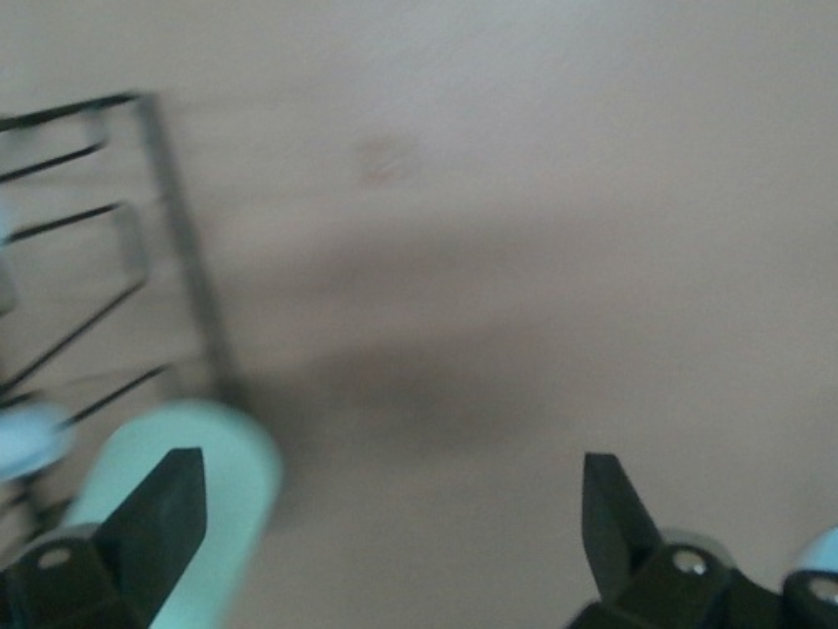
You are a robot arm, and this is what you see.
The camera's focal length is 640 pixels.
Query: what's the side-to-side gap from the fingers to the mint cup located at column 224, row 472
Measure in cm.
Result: left 8.5 cm
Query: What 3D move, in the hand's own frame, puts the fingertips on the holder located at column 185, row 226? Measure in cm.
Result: left 12.2 cm, then up 4.3 cm, then forward 17.9 cm
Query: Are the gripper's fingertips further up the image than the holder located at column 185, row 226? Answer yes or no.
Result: no
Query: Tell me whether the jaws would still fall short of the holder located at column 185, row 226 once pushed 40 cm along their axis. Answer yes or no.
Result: no
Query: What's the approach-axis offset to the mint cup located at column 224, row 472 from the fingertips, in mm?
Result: 116 mm
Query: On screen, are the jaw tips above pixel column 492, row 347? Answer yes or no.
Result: no
